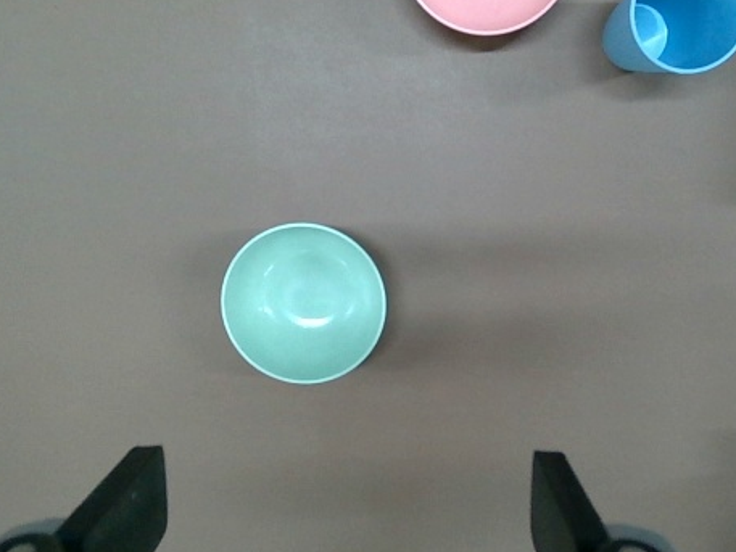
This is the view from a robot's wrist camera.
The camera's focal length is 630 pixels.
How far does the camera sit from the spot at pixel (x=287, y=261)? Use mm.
554 millimetres

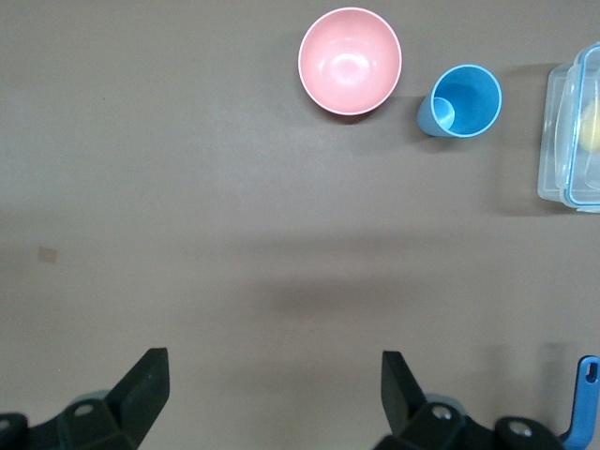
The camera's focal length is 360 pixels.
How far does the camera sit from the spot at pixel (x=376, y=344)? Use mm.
578 millimetres

